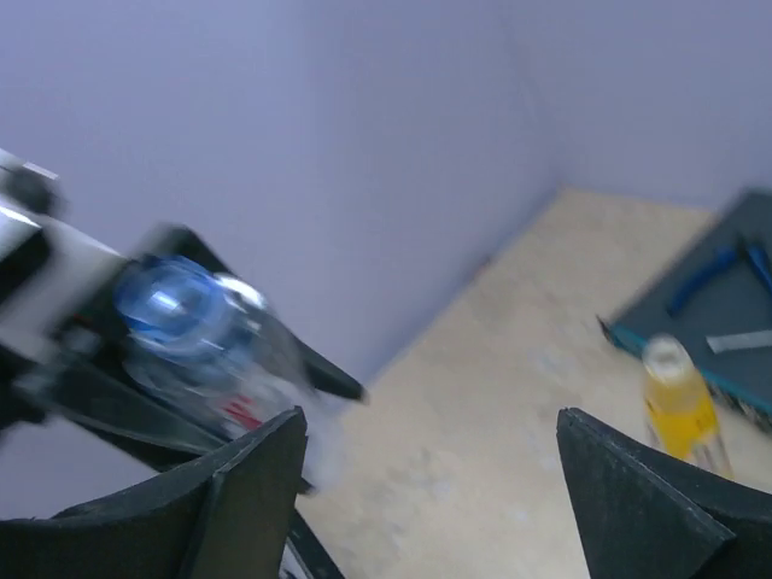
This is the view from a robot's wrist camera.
If you covered the half of the photo that doesn't show the orange-yellow plastic juice bottle seen at <684, 433>, which half would stay visible, right or left?
A: right B: left
A
After exchanging the two side halves of this picture, would the left half contain the orange-yellow plastic juice bottle seen at <684, 433>?
A: no B: yes
B
